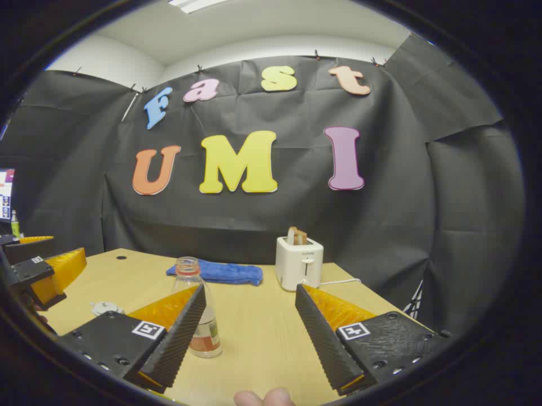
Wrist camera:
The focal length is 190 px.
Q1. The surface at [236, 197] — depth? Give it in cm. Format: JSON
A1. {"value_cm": 81.5}

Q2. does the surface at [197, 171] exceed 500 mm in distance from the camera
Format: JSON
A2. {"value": true}

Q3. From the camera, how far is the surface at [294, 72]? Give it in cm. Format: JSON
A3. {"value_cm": 87.3}

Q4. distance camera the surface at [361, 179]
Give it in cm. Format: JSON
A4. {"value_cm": 74.3}

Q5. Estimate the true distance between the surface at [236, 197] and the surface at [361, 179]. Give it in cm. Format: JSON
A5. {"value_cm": 57.6}

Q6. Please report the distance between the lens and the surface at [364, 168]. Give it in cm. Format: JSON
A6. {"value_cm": 74.7}

